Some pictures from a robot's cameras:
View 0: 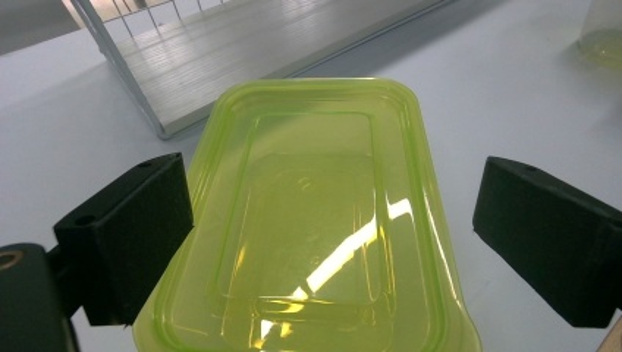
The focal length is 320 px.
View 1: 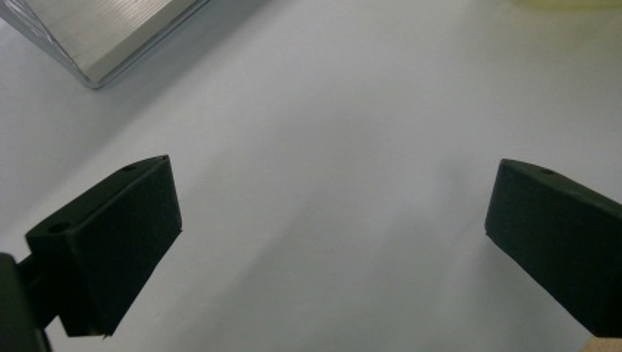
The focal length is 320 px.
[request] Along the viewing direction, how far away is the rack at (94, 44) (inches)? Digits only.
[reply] 7.5
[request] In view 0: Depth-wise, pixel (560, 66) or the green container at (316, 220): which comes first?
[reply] green container at (316, 220)
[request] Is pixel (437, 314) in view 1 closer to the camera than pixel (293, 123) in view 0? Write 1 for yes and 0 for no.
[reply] 1
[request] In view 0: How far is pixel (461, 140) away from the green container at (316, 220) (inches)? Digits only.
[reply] 4.6
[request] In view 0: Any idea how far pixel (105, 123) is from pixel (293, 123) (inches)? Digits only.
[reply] 5.9
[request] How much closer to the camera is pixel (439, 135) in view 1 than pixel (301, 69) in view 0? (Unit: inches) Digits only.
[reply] 5.3
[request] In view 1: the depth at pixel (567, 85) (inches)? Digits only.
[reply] 5.2
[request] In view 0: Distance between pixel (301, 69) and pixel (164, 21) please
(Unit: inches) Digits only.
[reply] 7.6
